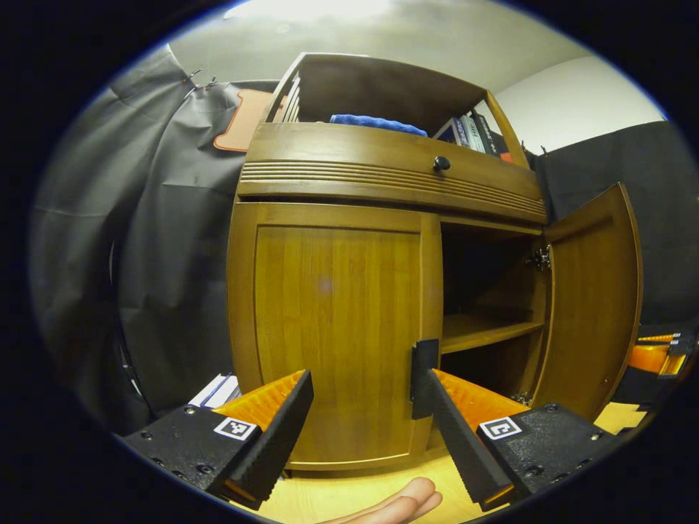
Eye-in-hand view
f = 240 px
hey which is further back, point x=515, y=249 or point x=542, y=372 Answer: point x=515, y=249
Range to the round knob located at x=441, y=164, in cm? Answer: 29
If you measured from the camera, how much farther would the blue cloth located at x=378, y=122 be than the wooden shoe cabinet located at x=334, y=319, in cm? Answer: 7
Measure how far the blue cloth located at x=378, y=122 and point x=328, y=112 are from each other. Report lengths in cm. Answer: 44
Who's closer to the camera, point x=328, y=112 or the dark vertical handle located at x=422, y=359? Answer: dark vertical handle located at x=422, y=359
